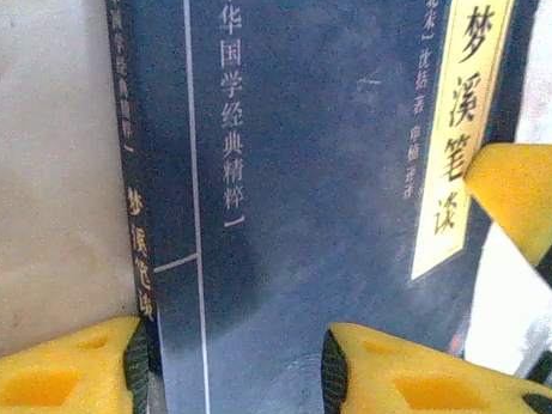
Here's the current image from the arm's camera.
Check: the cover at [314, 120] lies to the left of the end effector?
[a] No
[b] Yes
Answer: [a] No
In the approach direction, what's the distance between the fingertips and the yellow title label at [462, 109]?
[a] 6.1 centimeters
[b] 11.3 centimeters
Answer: [a] 6.1 centimeters
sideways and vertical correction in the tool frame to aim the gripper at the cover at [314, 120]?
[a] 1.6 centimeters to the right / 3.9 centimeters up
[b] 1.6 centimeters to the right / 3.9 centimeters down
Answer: [a] 1.6 centimeters to the right / 3.9 centimeters up
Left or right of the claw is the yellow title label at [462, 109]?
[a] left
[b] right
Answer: [b] right
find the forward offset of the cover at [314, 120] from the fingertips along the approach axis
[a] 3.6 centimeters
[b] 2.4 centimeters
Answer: [b] 2.4 centimeters
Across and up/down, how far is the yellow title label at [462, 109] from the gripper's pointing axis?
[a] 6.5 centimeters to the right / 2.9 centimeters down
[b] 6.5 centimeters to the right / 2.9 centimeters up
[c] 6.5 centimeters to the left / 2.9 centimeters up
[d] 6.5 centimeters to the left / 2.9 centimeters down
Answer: [b] 6.5 centimeters to the right / 2.9 centimeters up
